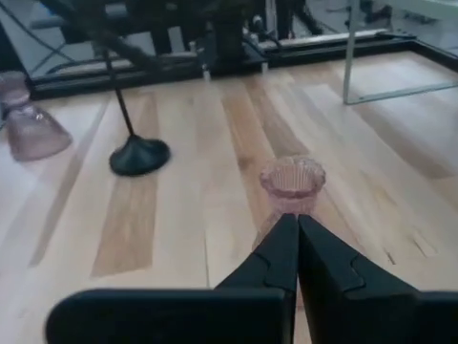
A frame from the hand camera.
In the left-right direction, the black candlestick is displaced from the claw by 5.9 inches left.
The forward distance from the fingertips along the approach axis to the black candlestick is 9.3 inches.
